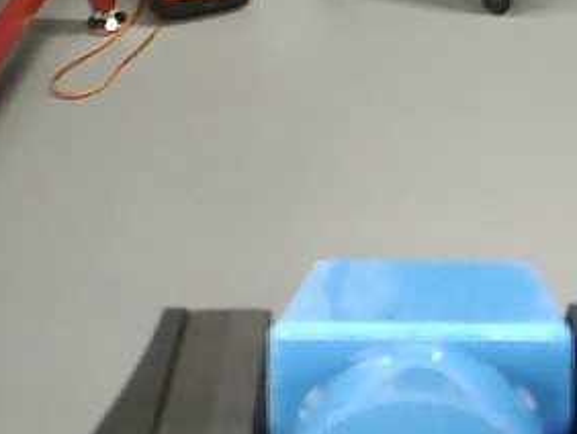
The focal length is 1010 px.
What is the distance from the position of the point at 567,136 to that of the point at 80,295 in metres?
0.827

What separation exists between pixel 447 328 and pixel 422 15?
195.5cm

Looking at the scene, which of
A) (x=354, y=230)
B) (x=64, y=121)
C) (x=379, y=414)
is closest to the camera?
(x=379, y=414)

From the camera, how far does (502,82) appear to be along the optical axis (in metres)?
1.826

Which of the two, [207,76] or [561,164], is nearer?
[561,164]

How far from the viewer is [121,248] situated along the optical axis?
1.645 metres

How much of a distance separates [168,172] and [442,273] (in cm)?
165.3

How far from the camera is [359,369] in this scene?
9.9cm

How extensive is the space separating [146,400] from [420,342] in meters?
0.026

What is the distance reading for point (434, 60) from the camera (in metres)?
1.889

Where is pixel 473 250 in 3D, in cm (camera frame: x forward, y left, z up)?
(155.3, -28.1, -5.3)

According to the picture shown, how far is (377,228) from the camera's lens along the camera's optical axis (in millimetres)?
1610

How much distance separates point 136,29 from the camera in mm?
2053

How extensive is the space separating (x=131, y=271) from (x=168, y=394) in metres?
1.525

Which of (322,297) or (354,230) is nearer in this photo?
(322,297)

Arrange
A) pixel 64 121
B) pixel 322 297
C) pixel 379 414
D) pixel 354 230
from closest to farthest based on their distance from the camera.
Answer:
pixel 379 414 < pixel 322 297 < pixel 354 230 < pixel 64 121

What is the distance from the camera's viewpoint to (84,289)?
1.596 meters

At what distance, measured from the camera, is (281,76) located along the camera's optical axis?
1.902m

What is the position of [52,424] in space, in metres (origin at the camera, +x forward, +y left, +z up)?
(1.440, 0.305, -0.269)

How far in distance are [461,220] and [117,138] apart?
62.7 cm

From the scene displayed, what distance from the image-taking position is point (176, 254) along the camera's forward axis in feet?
5.317

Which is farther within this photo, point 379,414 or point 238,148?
point 238,148

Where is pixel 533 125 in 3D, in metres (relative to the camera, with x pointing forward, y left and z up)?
(1.735, -0.422, 0.155)
